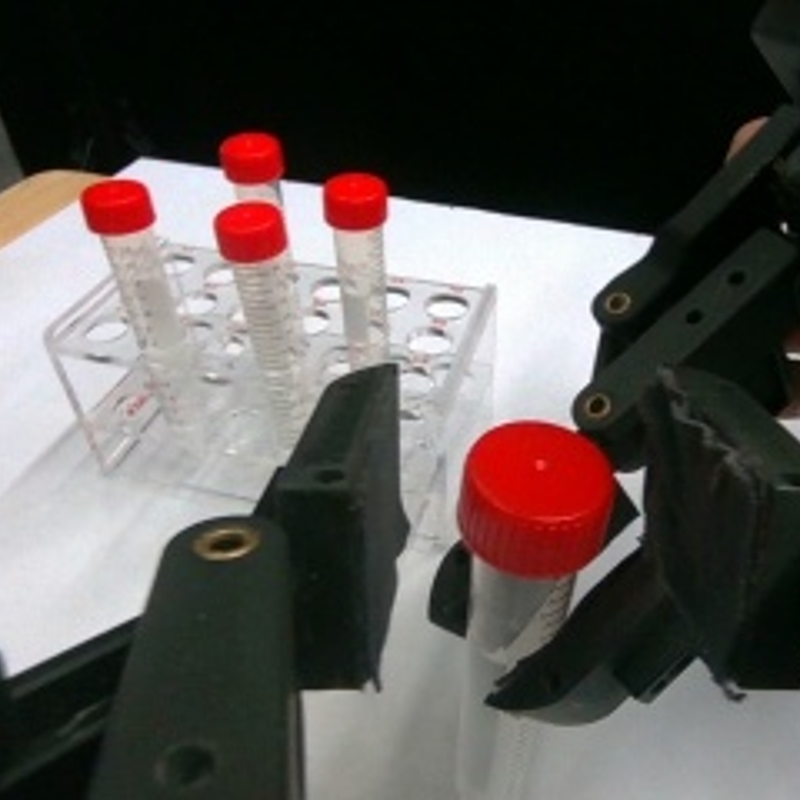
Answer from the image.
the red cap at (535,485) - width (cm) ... 2.0
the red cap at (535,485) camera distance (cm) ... 9.6
